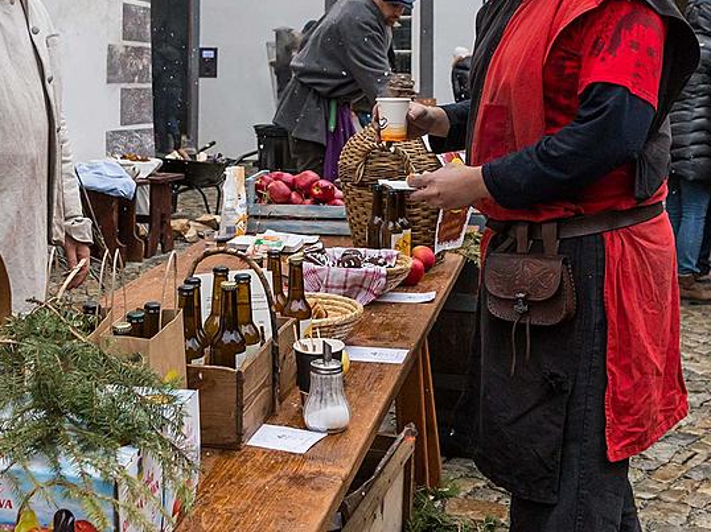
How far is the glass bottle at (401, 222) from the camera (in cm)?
349.4
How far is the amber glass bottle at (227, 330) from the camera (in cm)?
214.6
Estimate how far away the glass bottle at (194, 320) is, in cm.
211.1
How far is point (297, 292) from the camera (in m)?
2.64
